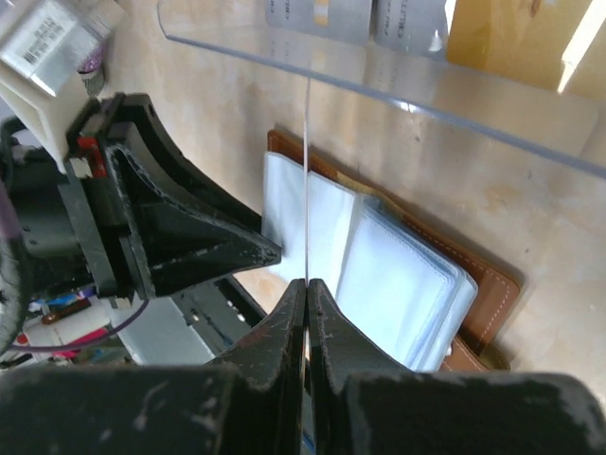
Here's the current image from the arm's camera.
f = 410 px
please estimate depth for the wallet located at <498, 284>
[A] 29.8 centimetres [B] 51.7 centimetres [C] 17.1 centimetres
C
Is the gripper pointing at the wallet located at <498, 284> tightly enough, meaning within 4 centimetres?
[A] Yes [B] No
B
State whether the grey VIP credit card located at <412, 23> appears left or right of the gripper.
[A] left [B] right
B
